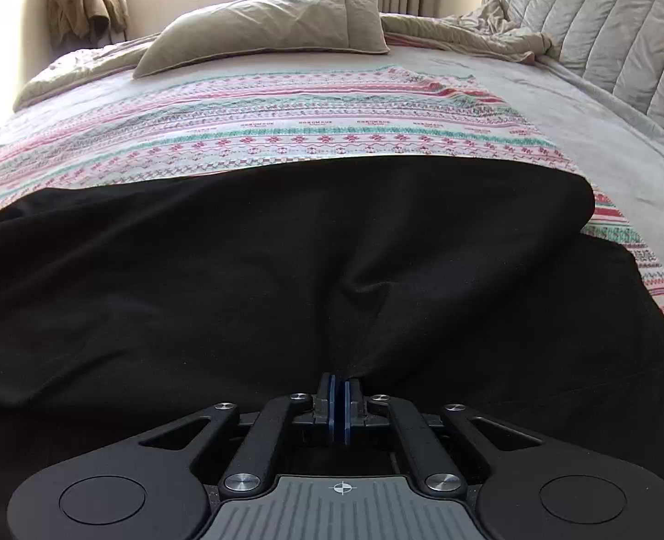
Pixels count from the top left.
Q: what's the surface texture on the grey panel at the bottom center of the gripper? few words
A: Raised parallel ridges
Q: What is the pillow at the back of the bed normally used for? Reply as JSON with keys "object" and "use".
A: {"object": "pillow", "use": "supporting the head while resting or sleeping"}
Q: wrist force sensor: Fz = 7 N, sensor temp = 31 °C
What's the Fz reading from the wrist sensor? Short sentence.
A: The wrist sensor's Fz reading is 7 N.
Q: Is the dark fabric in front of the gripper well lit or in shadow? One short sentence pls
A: The dark fabric is mostly in shadow, with few details showing.
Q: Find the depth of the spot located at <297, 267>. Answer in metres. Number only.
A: 0.169
